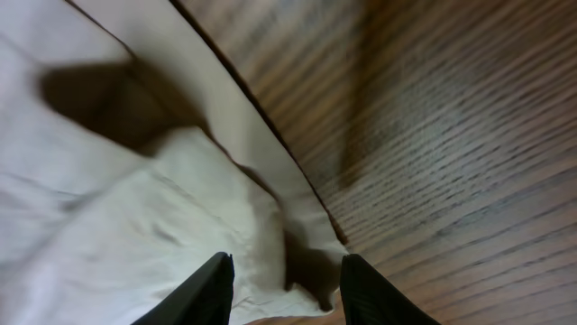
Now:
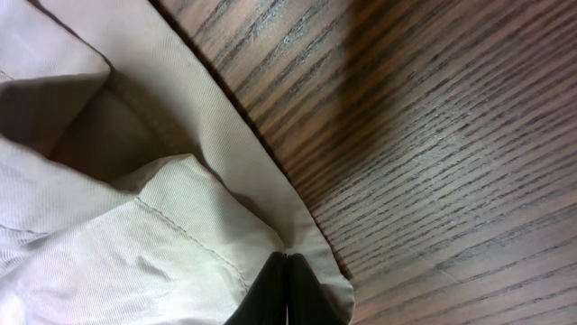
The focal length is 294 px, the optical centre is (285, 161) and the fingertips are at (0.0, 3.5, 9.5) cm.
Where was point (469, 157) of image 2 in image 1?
[466, 131]
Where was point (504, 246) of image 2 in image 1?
[498, 212]
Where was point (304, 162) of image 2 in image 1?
[316, 137]
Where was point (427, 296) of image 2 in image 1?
[428, 262]
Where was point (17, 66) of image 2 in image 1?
[53, 53]
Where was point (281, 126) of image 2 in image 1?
[297, 105]
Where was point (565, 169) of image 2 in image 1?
[554, 139]
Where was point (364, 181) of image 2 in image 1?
[372, 154]
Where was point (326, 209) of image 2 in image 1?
[337, 181]
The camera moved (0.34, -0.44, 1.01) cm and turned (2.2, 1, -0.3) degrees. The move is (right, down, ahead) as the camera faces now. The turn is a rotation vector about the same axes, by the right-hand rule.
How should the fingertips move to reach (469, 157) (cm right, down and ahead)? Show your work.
In image 1: (466, 131)
Lens distortion: small, but the point shifts too little to triangulate reliably
Depth: about 7.9 cm
Right of the camera = (x - centre x) * depth / focal length = (469 - 285) * 7.9 / 294 = 4.9 cm
Down from the camera = (y - centre y) * depth / focal length = (157 - 161) * 7.9 / 294 = -0.1 cm
From the fingertips = (right, down, depth) - fingertips = (4.9, -0.1, 7.9) - (0.0, 3.5, 9.5) = (4.9, -3.6, -1.6) cm
Between the fingers? no
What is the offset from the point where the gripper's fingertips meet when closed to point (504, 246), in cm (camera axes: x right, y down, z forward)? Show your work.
In image 1: (498, 212)
Lens distortion: small
Corrected for the turn = (498, 212) rotated by (-2.2, -1, 0.3) degrees = (492, 224)
Parallax in y = 224 - 246 = -22 px
Pixels from centre = 224 - 161 = 63 px
Depth = (focal length * move down - pixels from centre * move ahead) / parallax = (294 * (-0.44) - 63 * 1.01) / (-22) = (-129.36 - 63.63) / (-22) = -192.99 / (-22) = 8.8 cm
Right of the camera = (x - centre x) * depth / focal length = (504 - 285) * 8.8 / 294 = 6.6 cm
Down from the camera = (y - centre y) * depth / focal length = (246 - 161) * 8.8 / 294 = 2.5 cm
From the fingertips = (right, down, depth) - fingertips = (6.6, 2.5, 8.8) - (0.0, 3.5, 9.5) = (6.6, -1.0, -0.7) cm
Between the fingers? no
